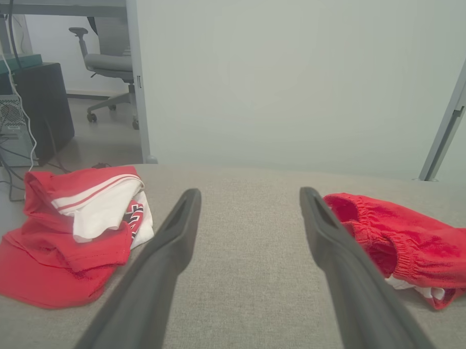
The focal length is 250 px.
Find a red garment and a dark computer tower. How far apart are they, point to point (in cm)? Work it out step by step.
Red garment: pixel (49, 271), depth ≈ 26.7 cm
Dark computer tower: pixel (38, 78), depth ≈ 124.5 cm
Difference across the image ≈ 108.2 cm
Depth difference = 124.5 - 26.7 = 97.8 cm
Straight-line distance = √(difference across the image² + depth difference²) = √(108.2² + 97.8²) = 145.8 cm
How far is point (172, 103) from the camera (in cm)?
79.8
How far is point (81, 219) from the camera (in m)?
0.28
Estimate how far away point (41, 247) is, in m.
0.29
